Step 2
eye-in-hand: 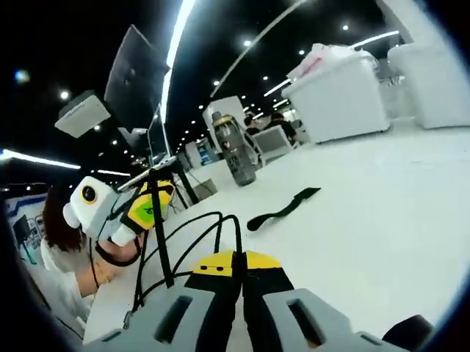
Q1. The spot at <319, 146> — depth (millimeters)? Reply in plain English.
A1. Looks like 573 mm.

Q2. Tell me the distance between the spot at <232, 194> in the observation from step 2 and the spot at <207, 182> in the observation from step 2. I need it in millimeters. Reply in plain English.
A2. My estimate is 1530 mm.

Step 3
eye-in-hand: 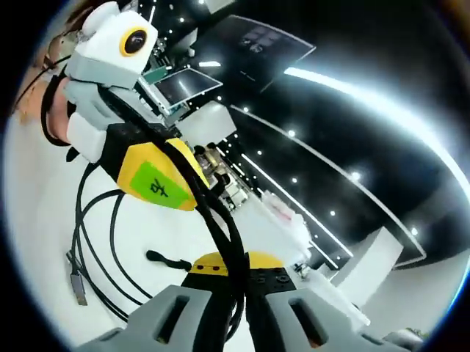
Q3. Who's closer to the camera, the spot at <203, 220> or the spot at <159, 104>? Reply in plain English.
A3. The spot at <159, 104> is nearer.

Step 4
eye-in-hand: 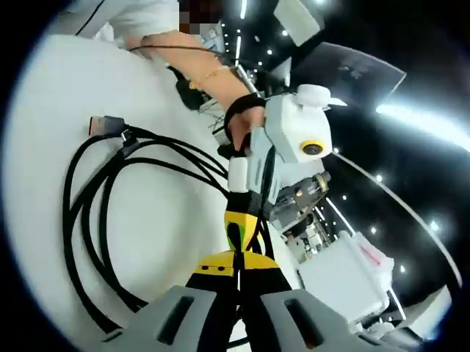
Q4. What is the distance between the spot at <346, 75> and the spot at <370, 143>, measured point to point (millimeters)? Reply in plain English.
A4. Best guess: 2712 mm.

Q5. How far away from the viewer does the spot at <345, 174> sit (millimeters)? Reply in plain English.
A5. That's 3737 mm.

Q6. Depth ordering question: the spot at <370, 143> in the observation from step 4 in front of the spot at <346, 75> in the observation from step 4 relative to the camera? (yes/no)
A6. no

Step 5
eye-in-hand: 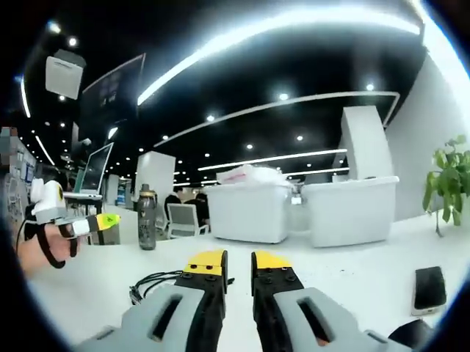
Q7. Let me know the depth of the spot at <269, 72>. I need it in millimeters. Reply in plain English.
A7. Its depth is about 2046 mm.

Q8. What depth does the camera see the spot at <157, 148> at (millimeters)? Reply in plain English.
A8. The camera is 4666 mm from the spot at <157, 148>.

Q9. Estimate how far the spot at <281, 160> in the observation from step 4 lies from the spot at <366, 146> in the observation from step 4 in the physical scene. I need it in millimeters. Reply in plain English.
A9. roughly 3406 mm

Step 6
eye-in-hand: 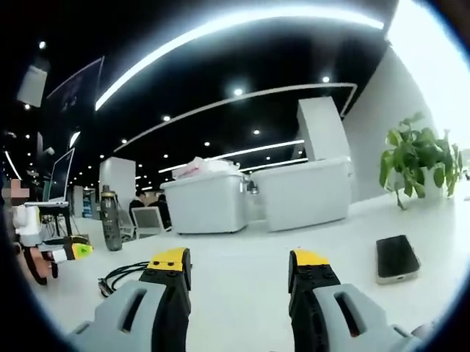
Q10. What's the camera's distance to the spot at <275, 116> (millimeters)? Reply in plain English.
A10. Looks like 3584 mm.

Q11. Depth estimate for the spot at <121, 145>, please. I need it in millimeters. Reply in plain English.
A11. Depth: 3364 mm.

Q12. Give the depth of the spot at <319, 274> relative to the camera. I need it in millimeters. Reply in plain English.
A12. Its depth is about 66 mm.

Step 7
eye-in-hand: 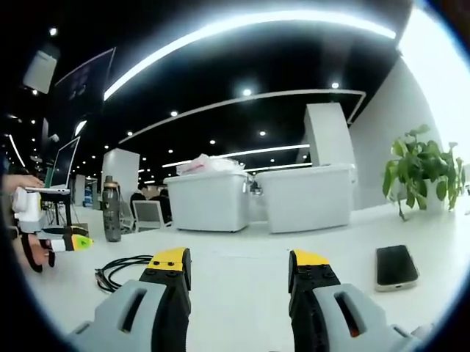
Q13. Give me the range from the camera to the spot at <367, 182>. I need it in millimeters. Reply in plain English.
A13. It's about 2769 mm away.

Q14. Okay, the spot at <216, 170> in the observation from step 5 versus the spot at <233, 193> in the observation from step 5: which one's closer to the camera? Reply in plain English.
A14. The spot at <233, 193> in the observation from step 5 is closer to the camera.

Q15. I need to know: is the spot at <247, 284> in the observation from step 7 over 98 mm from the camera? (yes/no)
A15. yes

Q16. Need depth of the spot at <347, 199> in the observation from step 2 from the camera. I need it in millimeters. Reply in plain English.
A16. 178 mm from the camera.

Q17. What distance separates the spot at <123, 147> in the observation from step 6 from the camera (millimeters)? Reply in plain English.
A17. I'd estimate 3746 mm.

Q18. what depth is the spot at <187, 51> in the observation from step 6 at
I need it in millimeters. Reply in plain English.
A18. Looks like 1570 mm.

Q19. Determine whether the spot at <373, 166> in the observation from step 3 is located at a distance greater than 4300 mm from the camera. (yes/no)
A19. no

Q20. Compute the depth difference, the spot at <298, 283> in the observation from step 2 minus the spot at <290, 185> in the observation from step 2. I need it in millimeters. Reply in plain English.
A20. Around -227 mm, I think.

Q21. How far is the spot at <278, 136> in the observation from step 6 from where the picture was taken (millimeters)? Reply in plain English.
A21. It's roughly 4587 mm from the lens.

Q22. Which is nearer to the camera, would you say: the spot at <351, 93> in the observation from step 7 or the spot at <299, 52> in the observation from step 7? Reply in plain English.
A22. The nearer one is the spot at <299, 52> in the observation from step 7.

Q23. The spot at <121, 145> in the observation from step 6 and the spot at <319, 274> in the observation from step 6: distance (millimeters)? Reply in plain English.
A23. approx 4907 mm

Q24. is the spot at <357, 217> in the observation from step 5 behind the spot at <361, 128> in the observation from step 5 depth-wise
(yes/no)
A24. no

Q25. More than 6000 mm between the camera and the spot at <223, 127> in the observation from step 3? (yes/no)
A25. no

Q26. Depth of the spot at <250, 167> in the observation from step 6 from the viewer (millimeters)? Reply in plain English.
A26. 5203 mm.

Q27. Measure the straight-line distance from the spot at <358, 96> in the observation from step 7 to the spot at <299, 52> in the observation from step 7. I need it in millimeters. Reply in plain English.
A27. About 1888 mm apart.

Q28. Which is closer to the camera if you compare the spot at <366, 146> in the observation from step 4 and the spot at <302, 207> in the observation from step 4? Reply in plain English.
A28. The spot at <302, 207> in the observation from step 4 is nearer the lens.

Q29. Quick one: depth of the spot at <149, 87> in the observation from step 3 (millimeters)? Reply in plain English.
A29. It's roughly 398 mm from the lens.

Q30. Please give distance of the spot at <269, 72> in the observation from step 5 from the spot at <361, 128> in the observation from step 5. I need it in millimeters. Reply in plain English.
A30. ~1867 mm

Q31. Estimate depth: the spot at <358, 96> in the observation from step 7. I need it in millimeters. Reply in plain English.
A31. It's 2401 mm away.

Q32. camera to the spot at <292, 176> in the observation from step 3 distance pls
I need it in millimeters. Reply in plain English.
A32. That's 4460 mm.

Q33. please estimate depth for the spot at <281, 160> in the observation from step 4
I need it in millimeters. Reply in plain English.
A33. Around 191 mm.

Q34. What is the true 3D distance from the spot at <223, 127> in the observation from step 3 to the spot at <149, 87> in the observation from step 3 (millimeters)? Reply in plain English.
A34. I get 4897 mm.

